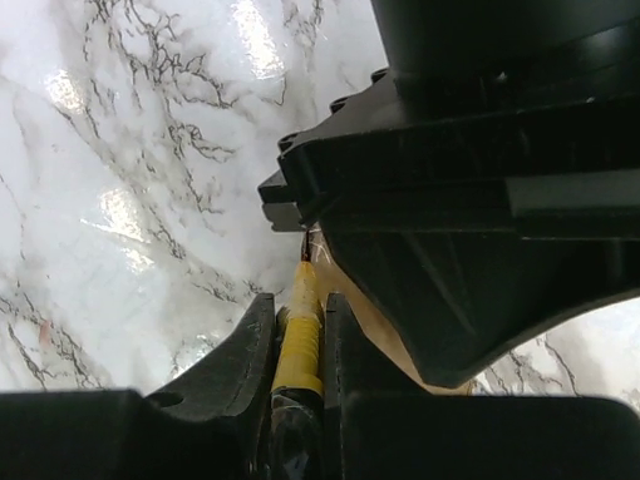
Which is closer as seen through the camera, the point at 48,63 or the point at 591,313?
the point at 48,63

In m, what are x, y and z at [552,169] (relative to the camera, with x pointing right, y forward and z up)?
(0.033, 0.069, 0.010)

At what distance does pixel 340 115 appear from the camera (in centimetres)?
9.8

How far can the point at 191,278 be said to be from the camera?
10.24 inches

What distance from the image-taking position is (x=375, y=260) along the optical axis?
0.423 feet

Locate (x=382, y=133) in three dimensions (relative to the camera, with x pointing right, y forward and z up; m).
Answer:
(0.010, 0.080, 0.017)

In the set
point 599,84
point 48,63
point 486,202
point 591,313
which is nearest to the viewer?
point 599,84

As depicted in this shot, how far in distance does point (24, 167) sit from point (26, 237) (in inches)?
1.43

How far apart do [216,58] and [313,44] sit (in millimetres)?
51

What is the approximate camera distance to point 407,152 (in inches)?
3.13

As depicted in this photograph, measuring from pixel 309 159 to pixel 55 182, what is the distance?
0.702ft

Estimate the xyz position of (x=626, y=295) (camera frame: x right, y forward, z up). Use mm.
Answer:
(58, 92, -10)

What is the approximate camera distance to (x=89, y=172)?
0.26 meters

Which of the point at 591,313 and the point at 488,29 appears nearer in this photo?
the point at 488,29

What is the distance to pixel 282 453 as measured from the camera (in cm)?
7.3

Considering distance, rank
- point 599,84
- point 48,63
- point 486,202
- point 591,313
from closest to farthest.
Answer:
1. point 599,84
2. point 486,202
3. point 48,63
4. point 591,313

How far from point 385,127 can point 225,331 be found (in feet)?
0.67

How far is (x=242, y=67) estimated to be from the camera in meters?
0.26

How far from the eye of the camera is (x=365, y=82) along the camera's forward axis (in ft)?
0.86

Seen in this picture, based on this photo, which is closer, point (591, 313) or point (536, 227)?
point (536, 227)

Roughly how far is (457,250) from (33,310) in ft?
0.76

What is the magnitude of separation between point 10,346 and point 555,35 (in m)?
0.28

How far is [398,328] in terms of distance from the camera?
0.480ft
